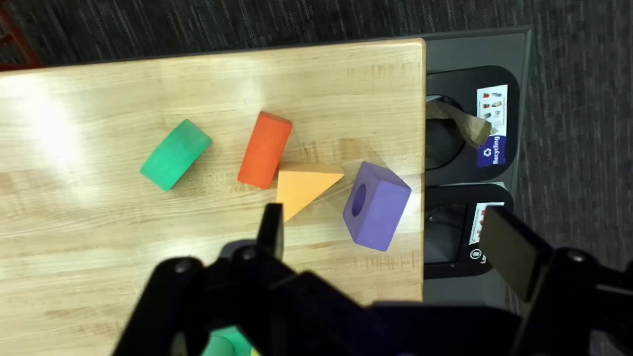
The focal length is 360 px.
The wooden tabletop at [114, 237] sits 0.439m from the camera.
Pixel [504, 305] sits 1.692m from the camera.
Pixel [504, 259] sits 0.143m from the camera.
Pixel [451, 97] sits 0.908m from the camera.
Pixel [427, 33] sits 1.377m from the camera.
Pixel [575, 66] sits 1.455m from the camera.
